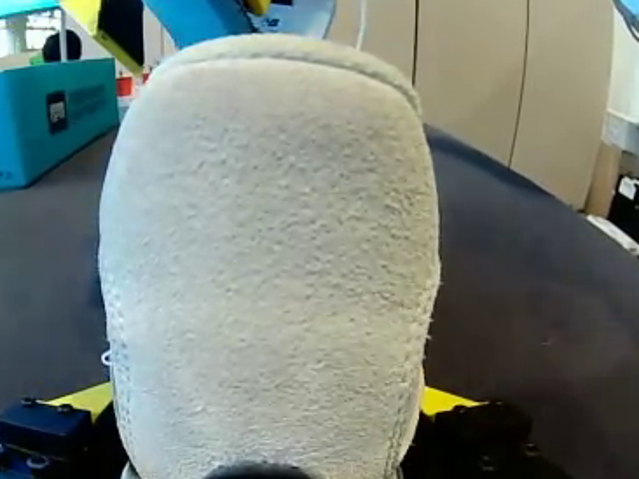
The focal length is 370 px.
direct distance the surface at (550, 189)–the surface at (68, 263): 298.4 cm
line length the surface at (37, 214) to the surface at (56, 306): 16.2 cm
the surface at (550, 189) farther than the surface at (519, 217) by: 208.8 cm
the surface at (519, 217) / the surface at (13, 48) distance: 356.2 cm
